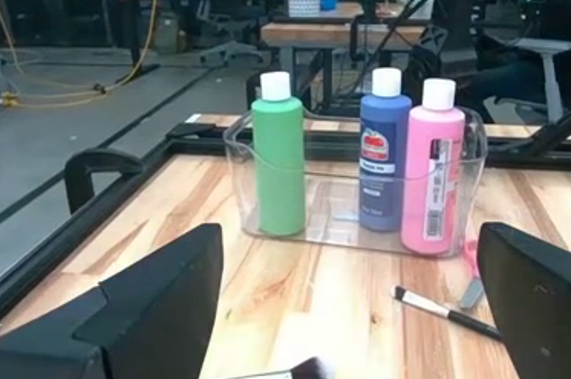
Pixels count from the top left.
The pink bottle @ [435, 138], when compared with the green bottle @ [277, 109] in the photo, sits on the right.
Moving the blue bottle @ [388, 106] over to the green bottle @ [277, 109] requires a horizontal shift in the frame to the left.
